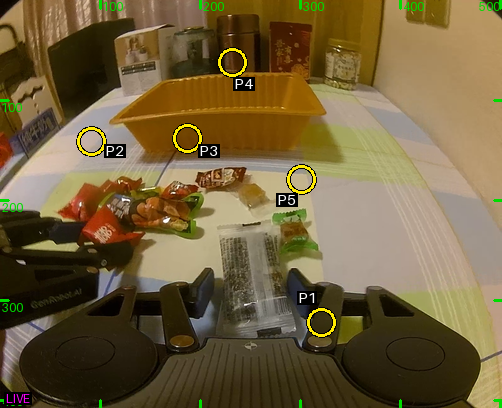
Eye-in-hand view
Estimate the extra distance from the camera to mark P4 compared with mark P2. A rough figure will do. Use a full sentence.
The distance from the camera to mark P4 exceeds that to mark P2 by 15 cm.

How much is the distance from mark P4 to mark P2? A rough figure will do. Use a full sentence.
The segment joining mark P4 and mark P2 has a length of 38 cm.

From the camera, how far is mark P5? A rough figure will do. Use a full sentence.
The range from the camera to mark P5 is 25 cm.

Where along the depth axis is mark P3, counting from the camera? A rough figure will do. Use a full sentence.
The estimated depth of mark P3 from the camera is 28 cm.

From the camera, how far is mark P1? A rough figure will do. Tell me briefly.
Mark P1 lies at roughly 7 cm from the camera.

